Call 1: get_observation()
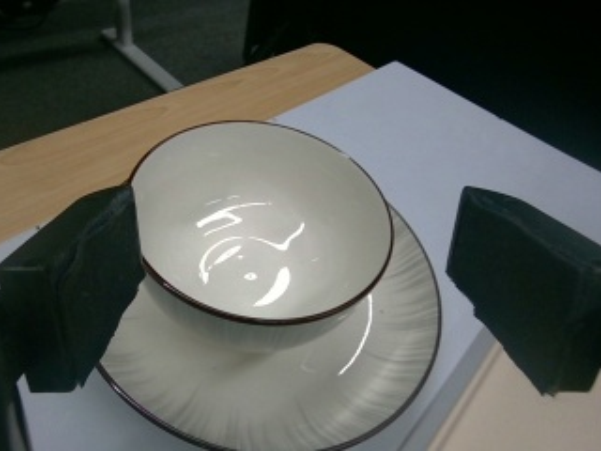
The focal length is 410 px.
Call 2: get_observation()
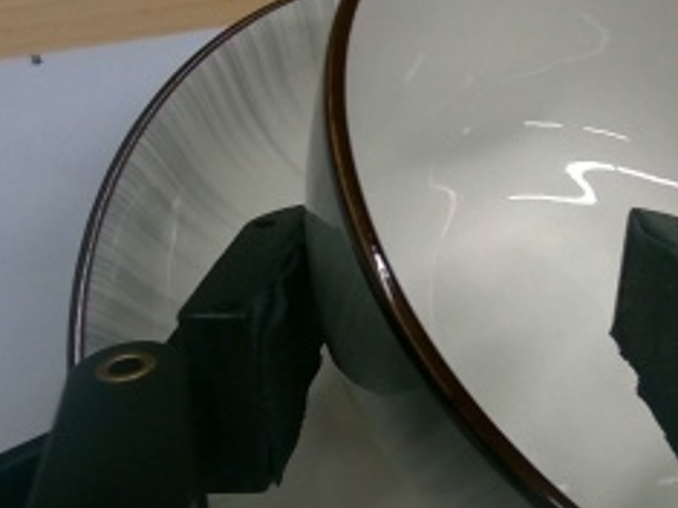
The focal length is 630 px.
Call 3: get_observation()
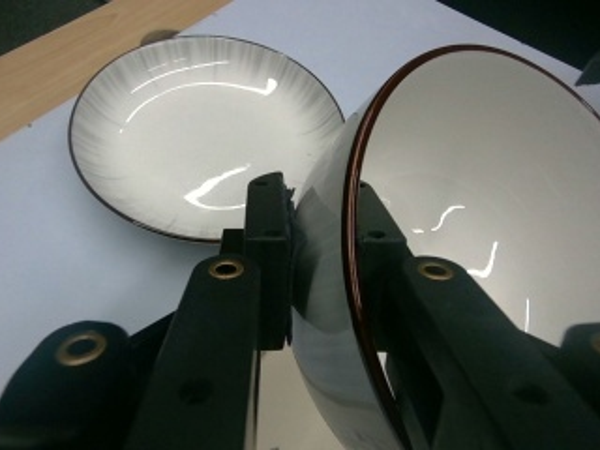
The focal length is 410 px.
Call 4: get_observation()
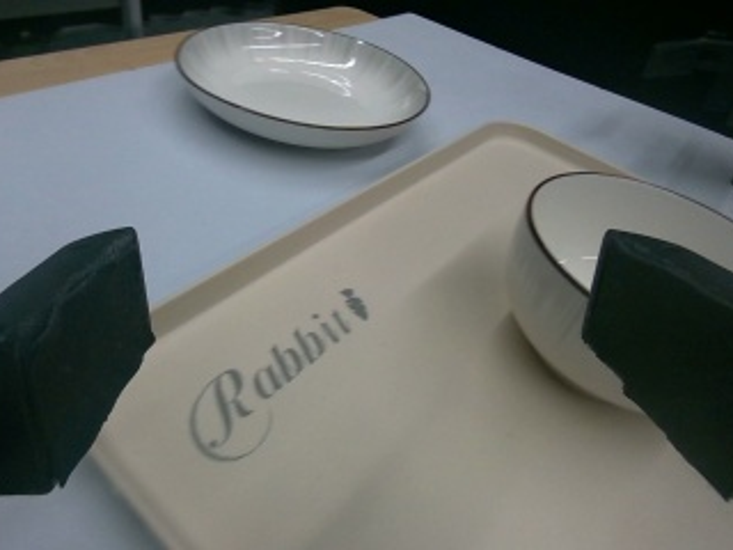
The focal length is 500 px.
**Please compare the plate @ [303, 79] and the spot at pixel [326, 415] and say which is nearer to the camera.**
spot at pixel [326, 415]

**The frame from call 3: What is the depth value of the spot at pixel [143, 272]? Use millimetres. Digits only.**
241

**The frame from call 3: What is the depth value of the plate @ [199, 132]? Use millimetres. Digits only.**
298

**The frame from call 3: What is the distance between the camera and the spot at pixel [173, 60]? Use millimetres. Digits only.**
302

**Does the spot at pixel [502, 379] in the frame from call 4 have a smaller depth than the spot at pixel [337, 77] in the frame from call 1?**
Yes.

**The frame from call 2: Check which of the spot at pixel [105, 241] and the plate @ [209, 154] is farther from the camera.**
plate @ [209, 154]

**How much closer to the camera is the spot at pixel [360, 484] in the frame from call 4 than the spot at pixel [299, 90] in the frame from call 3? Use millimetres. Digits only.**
138

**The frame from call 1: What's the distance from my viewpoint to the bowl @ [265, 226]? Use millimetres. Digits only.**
213

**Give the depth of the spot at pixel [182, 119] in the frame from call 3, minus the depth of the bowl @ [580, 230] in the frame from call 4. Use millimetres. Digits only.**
61

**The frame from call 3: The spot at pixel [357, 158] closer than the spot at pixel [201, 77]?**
Yes.

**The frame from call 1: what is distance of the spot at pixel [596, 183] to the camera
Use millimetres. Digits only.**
373

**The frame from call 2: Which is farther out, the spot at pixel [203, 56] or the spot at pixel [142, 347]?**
spot at pixel [203, 56]

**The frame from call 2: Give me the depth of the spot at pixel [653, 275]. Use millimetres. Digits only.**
83

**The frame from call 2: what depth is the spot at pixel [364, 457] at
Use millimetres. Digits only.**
116

